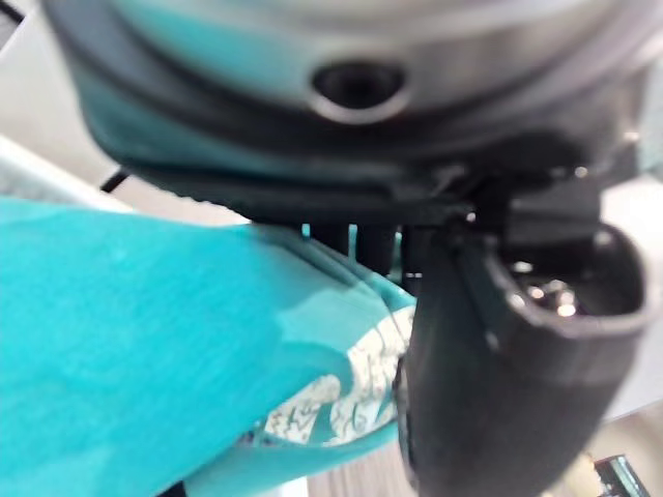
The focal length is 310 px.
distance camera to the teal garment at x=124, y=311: 82mm
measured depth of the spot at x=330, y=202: 64mm
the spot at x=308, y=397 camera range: 90mm
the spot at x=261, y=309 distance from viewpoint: 86mm
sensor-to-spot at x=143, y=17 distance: 40mm
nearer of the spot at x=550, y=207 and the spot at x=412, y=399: the spot at x=550, y=207
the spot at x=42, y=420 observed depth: 67mm
